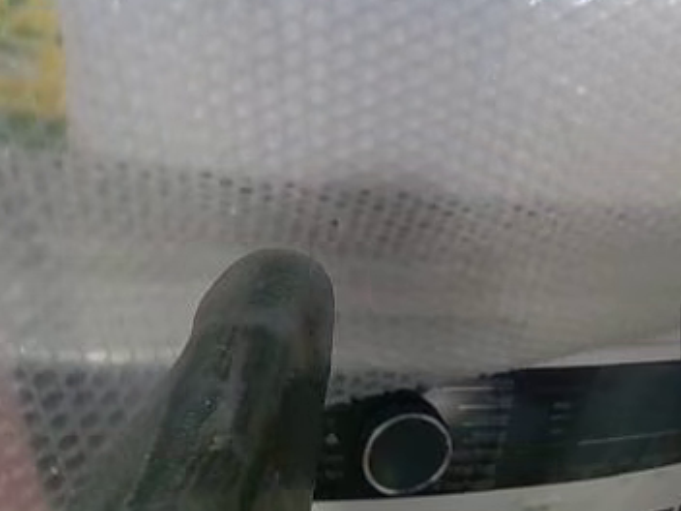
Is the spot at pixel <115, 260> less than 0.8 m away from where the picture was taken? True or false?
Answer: true
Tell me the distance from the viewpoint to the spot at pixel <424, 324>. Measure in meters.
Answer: 0.365 m
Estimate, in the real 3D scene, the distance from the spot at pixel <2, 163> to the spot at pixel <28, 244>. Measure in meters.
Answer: 0.033 m
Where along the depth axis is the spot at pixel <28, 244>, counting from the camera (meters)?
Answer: 0.285 m
